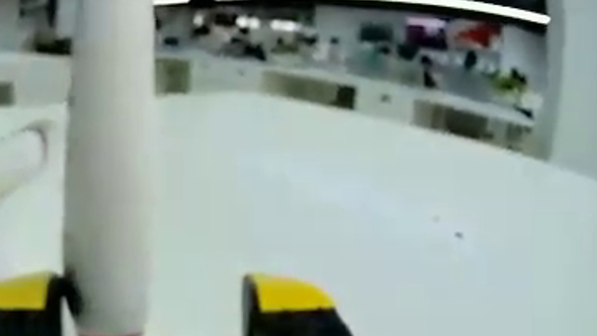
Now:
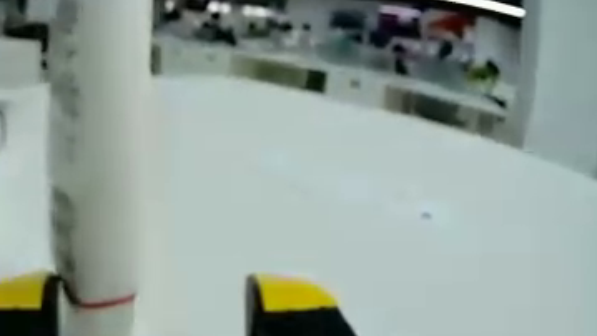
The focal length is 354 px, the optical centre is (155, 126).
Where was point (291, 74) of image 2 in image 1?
[320, 89]
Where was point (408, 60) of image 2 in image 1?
[435, 72]
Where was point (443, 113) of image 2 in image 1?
[472, 127]
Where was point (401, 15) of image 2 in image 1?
[428, 27]
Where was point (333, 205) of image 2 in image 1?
[369, 227]
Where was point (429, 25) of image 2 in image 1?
[456, 36]
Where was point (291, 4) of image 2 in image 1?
[319, 17]
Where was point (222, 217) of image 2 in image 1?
[264, 240]
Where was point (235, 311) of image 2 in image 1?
hidden
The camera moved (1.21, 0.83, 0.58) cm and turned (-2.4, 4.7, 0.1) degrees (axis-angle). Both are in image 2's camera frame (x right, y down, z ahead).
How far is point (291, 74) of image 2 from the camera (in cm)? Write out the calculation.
Match in image 1: (320, 89)
Lens distortion: too large to triangulate
Depth ~ 263.5 cm
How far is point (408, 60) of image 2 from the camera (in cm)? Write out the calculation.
Match in image 1: (435, 72)
Lens distortion: too large to triangulate
Depth ~ 318.5 cm
